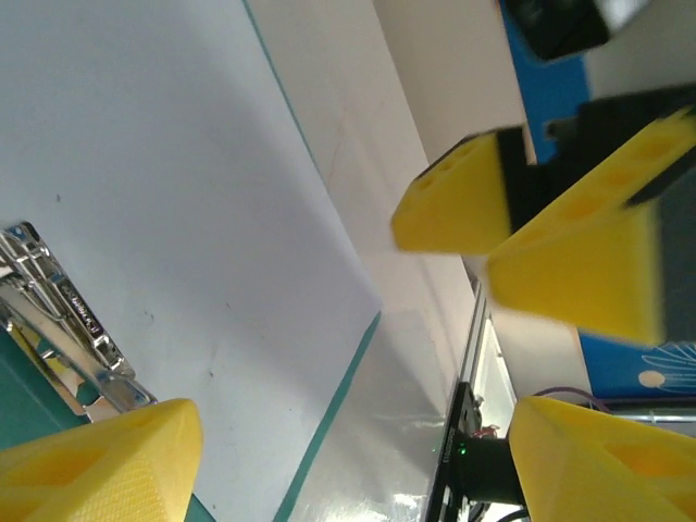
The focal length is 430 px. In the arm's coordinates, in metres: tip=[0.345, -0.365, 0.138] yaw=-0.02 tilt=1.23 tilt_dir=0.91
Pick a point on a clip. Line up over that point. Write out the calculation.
Clip: pixel (61, 317)
Spot straight below the gripper: (74, 430)
Gap right in the image ≈ -0.016 m
Gap up in the image ≈ 0.037 m
Image right, in the arm's axes = (cos(yaw), sin(yaw)) = (cos(-0.02), sin(-0.02)) = (1.000, -0.020)
Image up, in the arm's axes = (-sin(yaw), cos(yaw)) = (0.020, 1.000)
Move = gap right × image right + gap up × image up = -0.016 × (1.000, -0.020) + 0.037 × (0.020, 1.000) = (-0.015, 0.037) m
New position = tip + move = (0.345, -0.365) + (-0.015, 0.037) = (0.330, -0.328) m
Distance to move = √((-0.015)² + 0.037²) = 0.040 m
Lined up before moving (within 0.02 m)? 0.040 ≥ 0.02, so no
